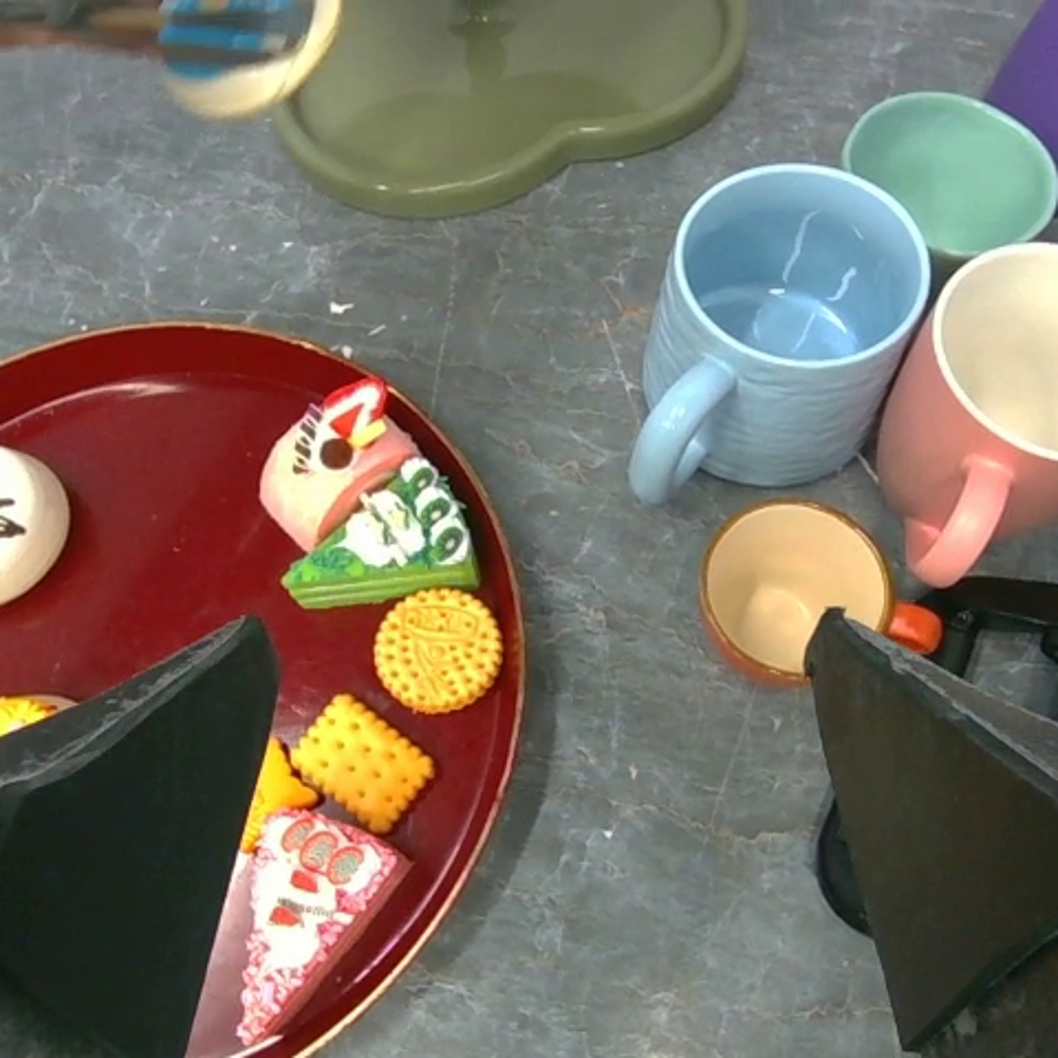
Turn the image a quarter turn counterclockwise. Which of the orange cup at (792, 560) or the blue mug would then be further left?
the blue mug
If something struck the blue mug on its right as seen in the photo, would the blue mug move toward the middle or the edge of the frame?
the middle
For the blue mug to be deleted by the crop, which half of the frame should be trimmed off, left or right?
right
